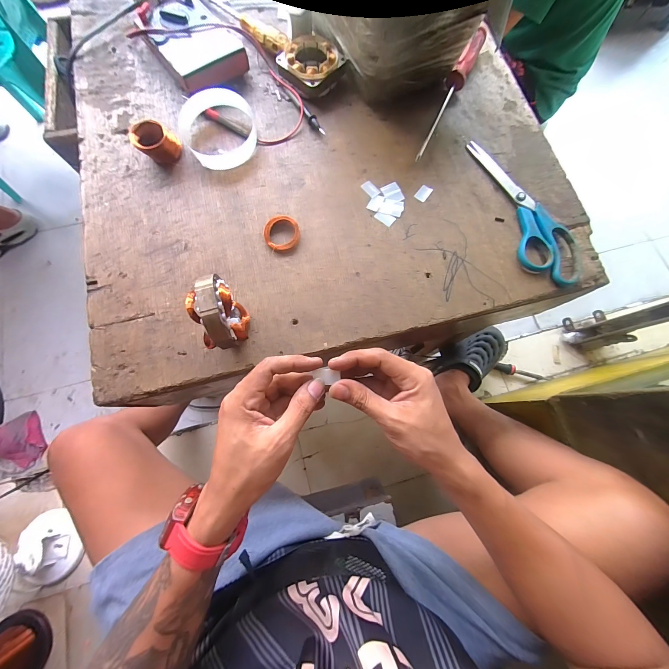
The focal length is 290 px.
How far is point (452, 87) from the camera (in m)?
0.399
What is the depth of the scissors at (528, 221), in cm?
37.3
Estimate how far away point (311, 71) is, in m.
0.395
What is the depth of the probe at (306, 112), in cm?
40.6
